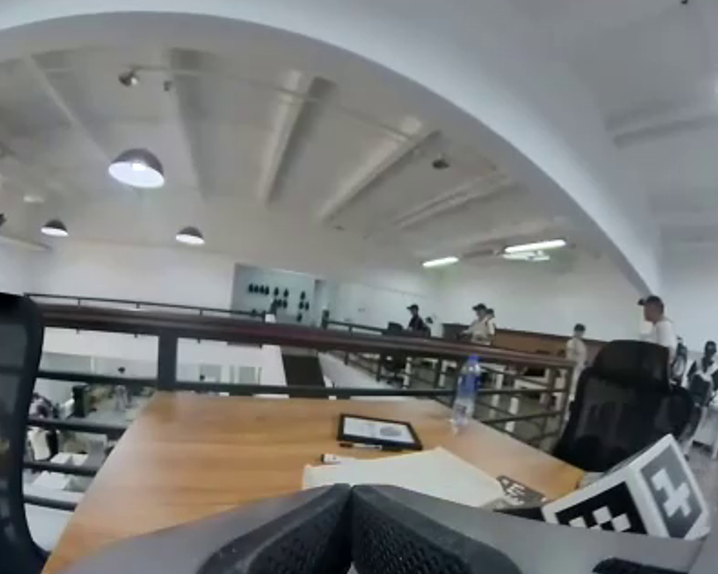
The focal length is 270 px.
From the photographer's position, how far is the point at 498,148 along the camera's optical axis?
4.918 feet

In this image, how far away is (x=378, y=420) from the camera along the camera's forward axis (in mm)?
687

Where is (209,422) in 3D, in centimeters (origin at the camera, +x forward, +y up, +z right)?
(51.0, -29.1, -33.5)

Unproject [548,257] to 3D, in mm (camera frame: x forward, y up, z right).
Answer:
(4680, 681, 3469)

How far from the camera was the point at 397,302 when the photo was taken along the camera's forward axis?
624.0 cm

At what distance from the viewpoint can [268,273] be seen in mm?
5621

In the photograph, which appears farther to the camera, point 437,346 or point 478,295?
point 478,295

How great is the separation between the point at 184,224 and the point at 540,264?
7.21 m

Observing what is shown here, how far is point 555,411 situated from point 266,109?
15.268 feet

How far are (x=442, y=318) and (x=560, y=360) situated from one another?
15.232ft

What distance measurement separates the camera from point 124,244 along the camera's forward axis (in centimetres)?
471.0

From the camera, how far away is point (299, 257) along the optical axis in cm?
596.5

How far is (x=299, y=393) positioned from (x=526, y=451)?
760 millimetres

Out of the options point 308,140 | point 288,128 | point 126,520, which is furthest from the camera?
point 308,140

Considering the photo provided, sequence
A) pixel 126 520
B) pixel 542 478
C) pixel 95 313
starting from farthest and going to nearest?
pixel 95 313 > pixel 542 478 > pixel 126 520

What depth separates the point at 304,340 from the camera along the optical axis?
927 mm

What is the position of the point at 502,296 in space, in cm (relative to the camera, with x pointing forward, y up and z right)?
(555.5, -12.2, 302.9)

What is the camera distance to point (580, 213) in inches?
74.27

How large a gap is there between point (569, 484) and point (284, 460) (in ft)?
2.04

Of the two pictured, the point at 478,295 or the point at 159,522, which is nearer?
the point at 159,522

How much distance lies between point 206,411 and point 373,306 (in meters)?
5.65

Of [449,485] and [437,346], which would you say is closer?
[449,485]

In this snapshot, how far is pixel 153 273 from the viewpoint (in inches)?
194.10
